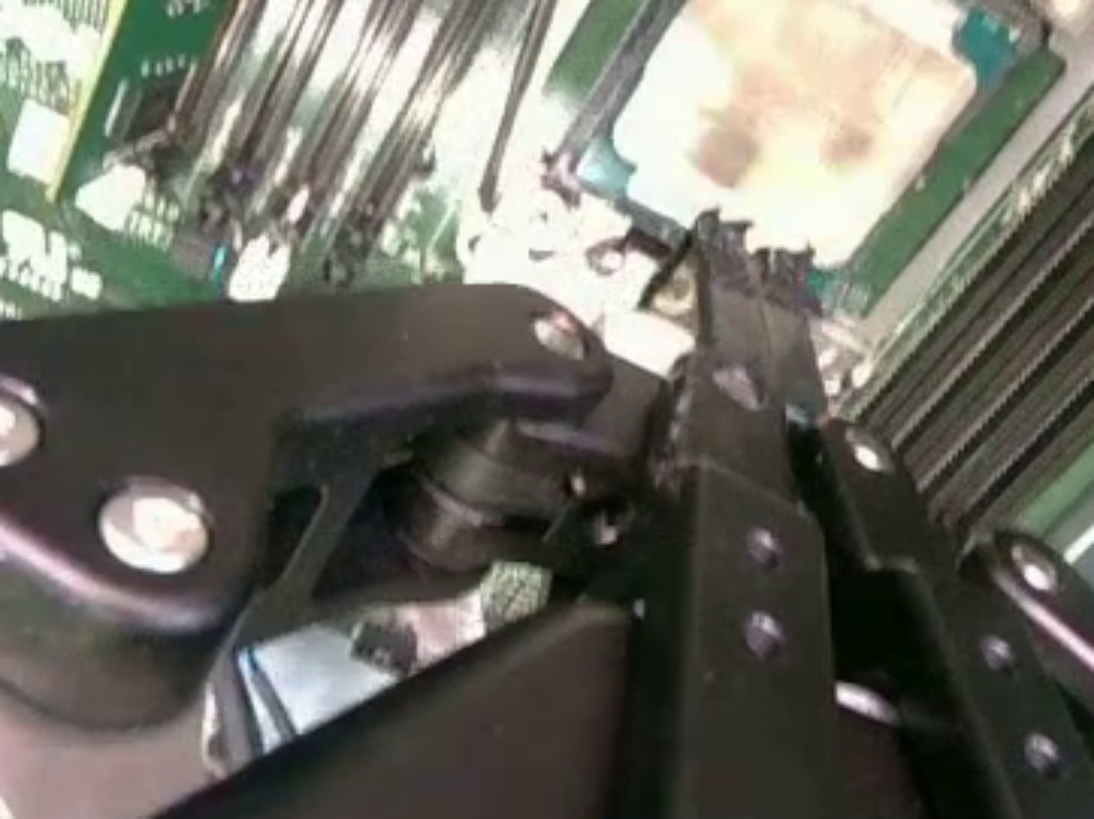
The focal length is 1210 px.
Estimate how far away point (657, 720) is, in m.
0.071
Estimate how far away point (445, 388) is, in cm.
10.0
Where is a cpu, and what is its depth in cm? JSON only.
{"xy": [808, 80], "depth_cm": 17.3}
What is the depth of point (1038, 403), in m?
0.209
